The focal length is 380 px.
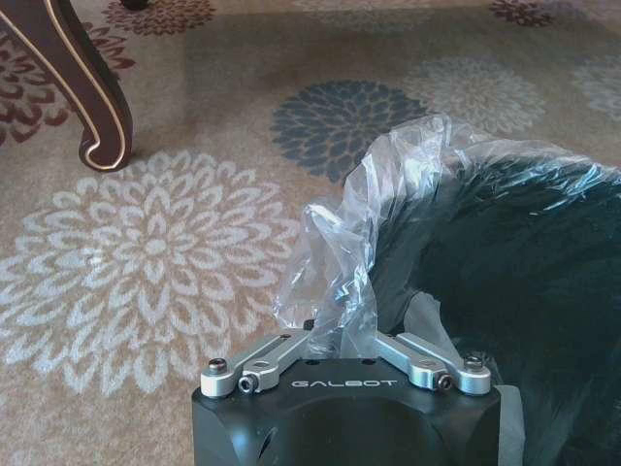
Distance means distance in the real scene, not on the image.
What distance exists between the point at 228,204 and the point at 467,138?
1.657ft

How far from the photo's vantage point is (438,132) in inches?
8.16

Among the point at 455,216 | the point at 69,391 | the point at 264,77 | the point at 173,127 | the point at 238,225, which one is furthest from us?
the point at 264,77

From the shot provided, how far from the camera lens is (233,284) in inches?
22.07

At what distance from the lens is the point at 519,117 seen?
867 mm

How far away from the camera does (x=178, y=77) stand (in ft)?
2.920

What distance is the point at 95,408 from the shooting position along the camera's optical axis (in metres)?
0.447

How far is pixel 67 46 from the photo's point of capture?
1.707ft

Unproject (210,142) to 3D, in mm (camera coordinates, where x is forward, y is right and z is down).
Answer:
(754, -201, -189)

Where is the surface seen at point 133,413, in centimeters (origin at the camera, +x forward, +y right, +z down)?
(44.7, -21.0, 20.5)

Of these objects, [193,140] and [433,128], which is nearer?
[433,128]

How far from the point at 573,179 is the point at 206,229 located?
521mm

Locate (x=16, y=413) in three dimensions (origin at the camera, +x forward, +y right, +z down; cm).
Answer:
(43.9, -34.2, 20.2)

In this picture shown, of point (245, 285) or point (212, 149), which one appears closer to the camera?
point (245, 285)

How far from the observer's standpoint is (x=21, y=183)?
2.156ft

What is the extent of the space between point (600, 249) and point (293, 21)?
1.113 meters

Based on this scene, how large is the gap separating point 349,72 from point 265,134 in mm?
322

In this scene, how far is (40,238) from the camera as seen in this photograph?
1.936ft

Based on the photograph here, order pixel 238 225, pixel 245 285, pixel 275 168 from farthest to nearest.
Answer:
pixel 275 168 → pixel 238 225 → pixel 245 285

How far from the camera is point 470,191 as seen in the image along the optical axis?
7.93 inches

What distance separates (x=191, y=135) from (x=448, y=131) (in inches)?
25.78

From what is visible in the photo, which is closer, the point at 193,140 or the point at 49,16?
the point at 49,16

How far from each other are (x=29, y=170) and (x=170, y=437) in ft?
1.793
